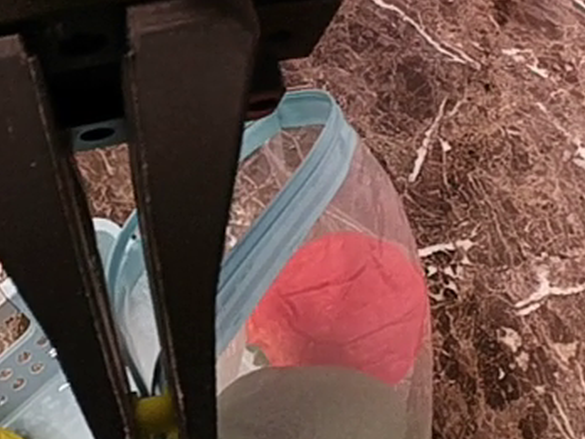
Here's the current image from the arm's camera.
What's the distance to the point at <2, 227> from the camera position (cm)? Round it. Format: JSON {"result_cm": 7}
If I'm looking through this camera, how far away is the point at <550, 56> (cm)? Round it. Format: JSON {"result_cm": 45}
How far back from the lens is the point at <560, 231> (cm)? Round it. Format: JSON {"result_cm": 36}
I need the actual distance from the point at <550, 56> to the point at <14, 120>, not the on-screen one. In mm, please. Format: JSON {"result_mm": 472}
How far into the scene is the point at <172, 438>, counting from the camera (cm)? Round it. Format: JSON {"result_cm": 10}
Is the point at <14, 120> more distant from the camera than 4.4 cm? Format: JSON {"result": true}
